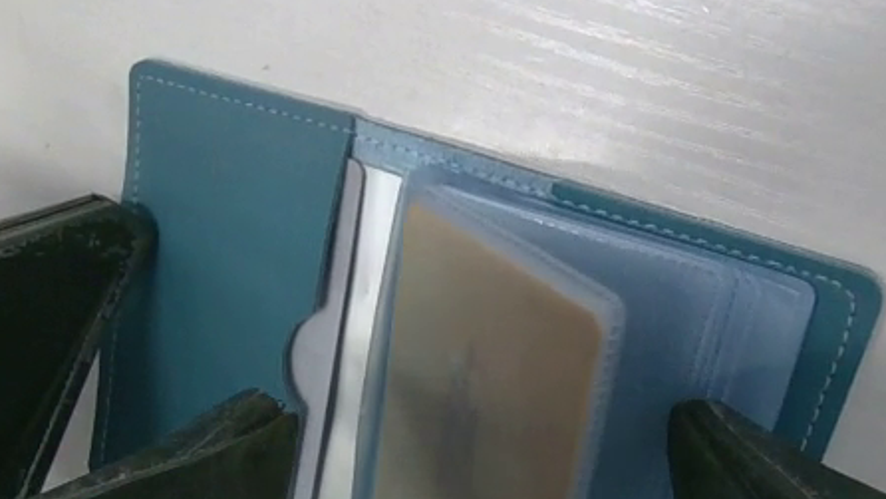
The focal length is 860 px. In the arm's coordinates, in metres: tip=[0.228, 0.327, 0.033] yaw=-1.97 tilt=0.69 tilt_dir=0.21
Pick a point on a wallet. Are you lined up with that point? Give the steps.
Wallet: pixel (483, 313)
Where the gripper would land, going straight down: (487, 410)
Error right in the image ~ -0.003 m
Error up in the image ~ 0.017 m
Image right, in the arm's axes = (cos(yaw), sin(yaw)) = (cos(-1.97), sin(-1.97)) = (-0.389, -0.921)
Image up, in the arm's axes = (-sin(yaw), cos(yaw)) = (0.921, -0.389)
Move = error right * image right + error up * image up = -0.003 * (-0.389, -0.921) + 0.017 * (0.921, -0.389) = (0.017, -0.004) m
New position = tip + move = (0.228, 0.327) + (0.017, -0.004) = (0.245, 0.323) m
Length of the move = sqrt(0.017**2 + (-0.004)**2) = 0.017 m
Lined up (within 0.02 m)? 0.017 < 0.02, so yes
